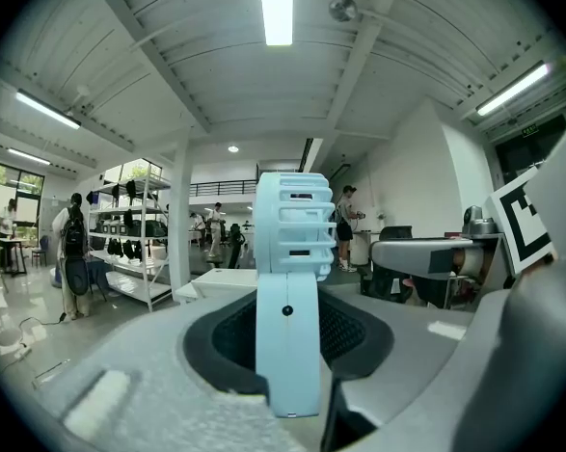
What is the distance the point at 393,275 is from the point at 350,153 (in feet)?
9.524

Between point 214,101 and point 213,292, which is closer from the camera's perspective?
point 213,292

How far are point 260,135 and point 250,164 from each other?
5.950m

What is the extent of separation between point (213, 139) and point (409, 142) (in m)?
3.181

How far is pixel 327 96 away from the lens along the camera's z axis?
1465 mm

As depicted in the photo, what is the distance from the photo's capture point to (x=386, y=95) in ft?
4.112

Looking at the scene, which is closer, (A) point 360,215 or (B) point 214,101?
(B) point 214,101

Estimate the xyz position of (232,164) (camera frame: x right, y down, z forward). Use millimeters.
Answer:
(-2792, -3400, 7385)

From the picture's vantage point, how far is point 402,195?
2035 mm

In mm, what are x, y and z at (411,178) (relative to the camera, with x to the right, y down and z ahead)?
(2036, -711, 1785)

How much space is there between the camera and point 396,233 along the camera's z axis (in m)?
1.130

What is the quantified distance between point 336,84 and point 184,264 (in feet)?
10.768

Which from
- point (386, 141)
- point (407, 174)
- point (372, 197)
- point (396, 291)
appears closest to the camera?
point (396, 291)

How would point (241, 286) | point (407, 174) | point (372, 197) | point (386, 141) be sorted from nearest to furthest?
point (241, 286)
point (407, 174)
point (386, 141)
point (372, 197)

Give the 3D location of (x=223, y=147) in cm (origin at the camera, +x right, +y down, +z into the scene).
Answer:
(-297.5, -383.4, 629.5)

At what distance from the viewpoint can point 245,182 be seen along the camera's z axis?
7.446m

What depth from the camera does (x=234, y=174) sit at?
7.417 m

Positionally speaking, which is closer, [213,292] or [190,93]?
[213,292]

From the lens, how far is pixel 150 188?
78.50 inches

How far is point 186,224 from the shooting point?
2.074 metres

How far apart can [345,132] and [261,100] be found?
4.547ft

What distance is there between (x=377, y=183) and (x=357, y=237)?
1243mm

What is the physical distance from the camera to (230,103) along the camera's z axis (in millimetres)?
1566
